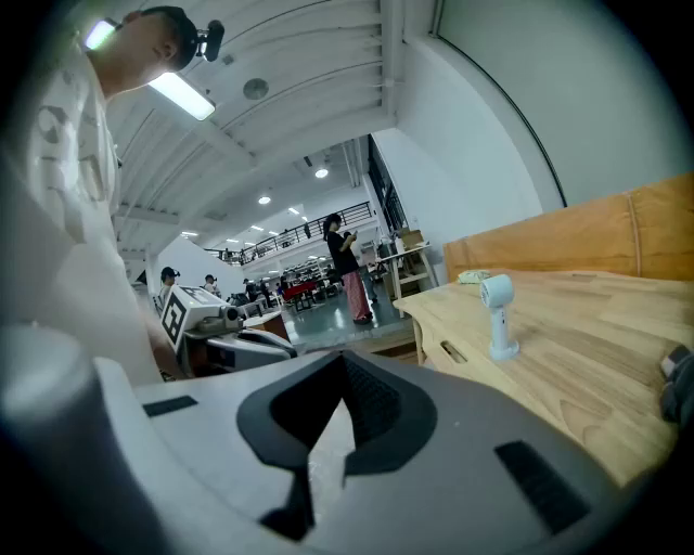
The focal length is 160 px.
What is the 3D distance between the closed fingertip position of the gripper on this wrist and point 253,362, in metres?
0.11

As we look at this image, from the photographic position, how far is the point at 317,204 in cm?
543.6

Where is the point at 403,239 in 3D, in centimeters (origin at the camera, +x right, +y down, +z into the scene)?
(74.4, -44.7, 200.3)

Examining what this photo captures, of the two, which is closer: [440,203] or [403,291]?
[440,203]

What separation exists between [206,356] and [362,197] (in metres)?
6.02

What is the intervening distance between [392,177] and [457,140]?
2035 mm

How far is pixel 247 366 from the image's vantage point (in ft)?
0.48

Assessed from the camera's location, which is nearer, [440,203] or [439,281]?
[440,203]

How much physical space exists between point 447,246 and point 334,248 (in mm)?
1321

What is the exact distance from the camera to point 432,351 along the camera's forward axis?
38.8cm

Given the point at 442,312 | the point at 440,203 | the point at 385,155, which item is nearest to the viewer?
the point at 442,312

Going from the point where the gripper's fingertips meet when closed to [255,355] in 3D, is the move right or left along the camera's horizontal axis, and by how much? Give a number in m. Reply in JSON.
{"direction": "left", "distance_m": 0.087}

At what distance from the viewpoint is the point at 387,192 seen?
416.1 centimetres

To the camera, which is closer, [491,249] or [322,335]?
[491,249]

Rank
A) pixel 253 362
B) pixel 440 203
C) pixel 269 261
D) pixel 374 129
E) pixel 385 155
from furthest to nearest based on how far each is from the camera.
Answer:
1. pixel 269 261
2. pixel 385 155
3. pixel 374 129
4. pixel 440 203
5. pixel 253 362

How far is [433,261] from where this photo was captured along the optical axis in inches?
86.14

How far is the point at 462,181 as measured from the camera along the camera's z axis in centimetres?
103.7

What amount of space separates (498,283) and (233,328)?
458mm

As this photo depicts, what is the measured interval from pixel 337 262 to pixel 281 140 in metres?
1.76

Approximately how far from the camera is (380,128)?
168.2cm

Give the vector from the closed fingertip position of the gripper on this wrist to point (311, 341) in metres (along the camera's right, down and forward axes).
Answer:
(-0.433, 0.834, 1.925)

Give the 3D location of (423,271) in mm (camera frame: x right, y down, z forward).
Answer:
(1104, -36, 2200)

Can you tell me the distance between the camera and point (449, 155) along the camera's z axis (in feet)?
3.43

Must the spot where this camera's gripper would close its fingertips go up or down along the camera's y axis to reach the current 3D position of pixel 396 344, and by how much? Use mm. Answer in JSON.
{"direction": "down", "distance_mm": 634}

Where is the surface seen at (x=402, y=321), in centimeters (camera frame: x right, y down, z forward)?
(65.0, 53.8, 177.1)

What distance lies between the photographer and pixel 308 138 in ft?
5.56

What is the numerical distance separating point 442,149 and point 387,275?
6.761 ft
